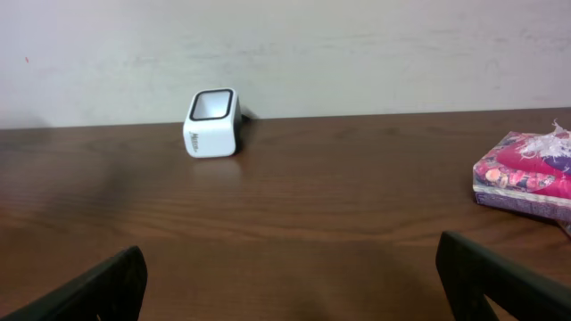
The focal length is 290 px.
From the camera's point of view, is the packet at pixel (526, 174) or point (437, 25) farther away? Point (437, 25).
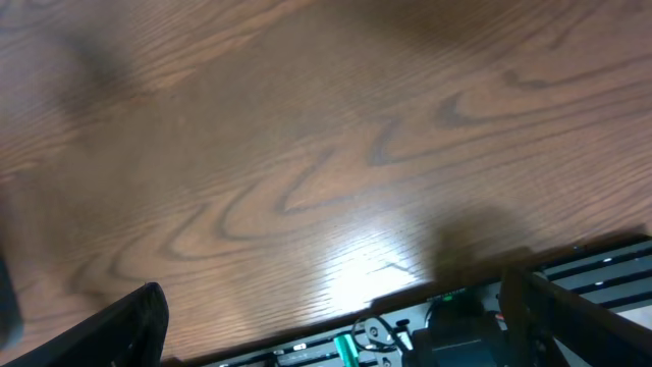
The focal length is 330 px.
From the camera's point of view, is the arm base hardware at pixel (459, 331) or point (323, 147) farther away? Point (323, 147).
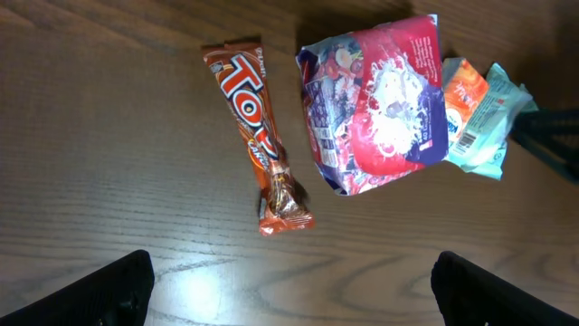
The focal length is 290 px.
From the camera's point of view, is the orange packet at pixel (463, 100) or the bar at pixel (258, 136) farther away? The orange packet.
